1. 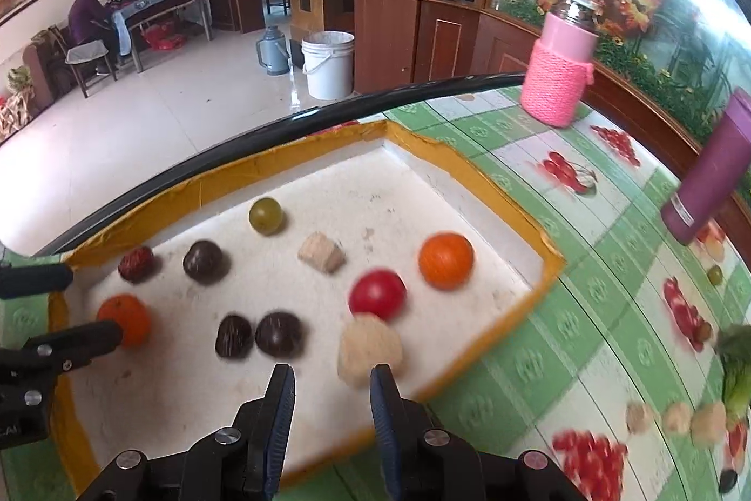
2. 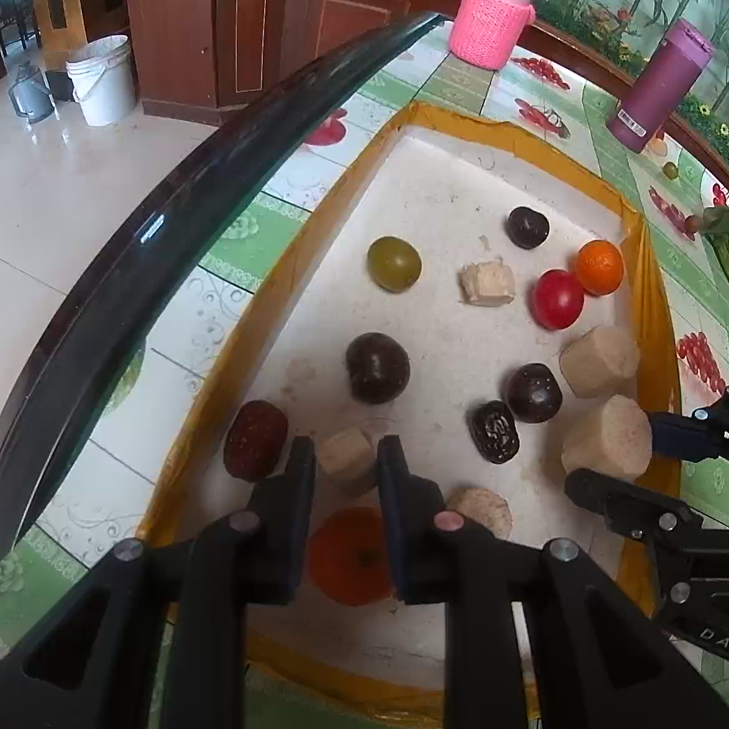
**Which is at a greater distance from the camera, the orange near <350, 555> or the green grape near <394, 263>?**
the green grape

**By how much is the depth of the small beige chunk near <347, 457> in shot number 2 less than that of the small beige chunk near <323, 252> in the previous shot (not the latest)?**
8 cm

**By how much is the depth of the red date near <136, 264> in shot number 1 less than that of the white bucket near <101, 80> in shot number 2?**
84 cm

